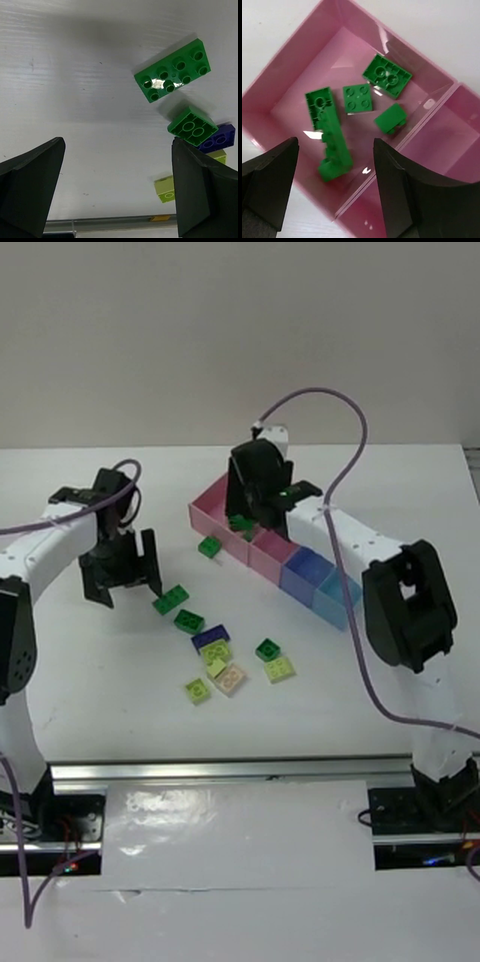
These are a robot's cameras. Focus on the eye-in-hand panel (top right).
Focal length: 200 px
The upturned square at 387,74 sits 118 mm from the gripper's fingertips.
The studded square at 358,98 is located 90 mm from the end effector's fingertips.
Straight-line range from the fingertips to the smaller pink bin at 456,136: 160 mm.
I need to move sideways to line up with the larger pink bin at 278,74, and the move is 66 mm left.
